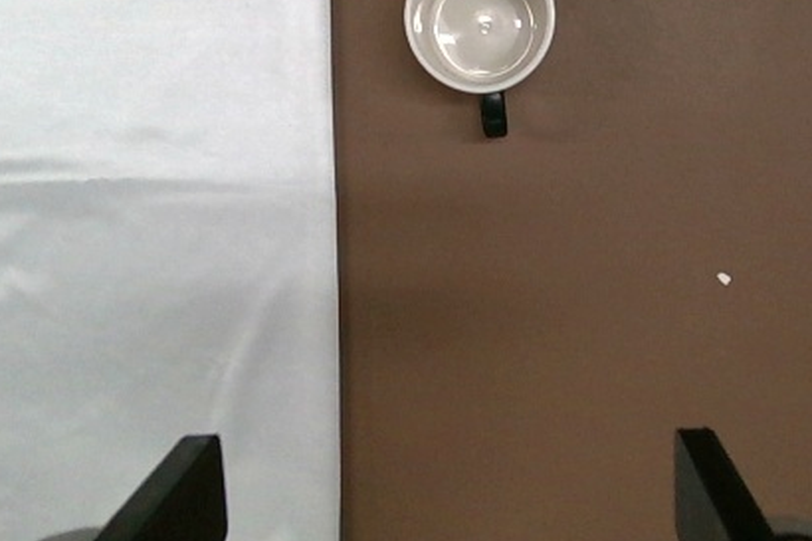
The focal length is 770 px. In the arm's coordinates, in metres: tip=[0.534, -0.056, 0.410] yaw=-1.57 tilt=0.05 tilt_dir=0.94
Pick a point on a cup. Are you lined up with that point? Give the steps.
Cup: at (482, 0)
Where the gripper would land: (506, 196)
Offset right in the picture ≈ -0.016 m
Offset up in the picture ≈ 0.144 m
Picture right, in the arm's axes = (cos(yaw), sin(yaw)) = (cos(-1.57), sin(-1.57)) = (0.001, -1.000)
Picture up, in the arm's axes = (-sin(yaw), cos(yaw)) = (1.000, 0.001)
Move = offset right × picture right + offset up × picture up = -0.016 × (0.001, -1.000) + 0.144 × (1.000, 0.001) = (0.144, 0.016) m
Target = tip + move = (0.534, -0.056) + (0.144, 0.016) = (0.678, -0.040) m
Length of the move = √(0.144² + 0.016²) = 0.145 m
Lined up (within 0.02 m)? 0.145 ≥ 0.02, so no
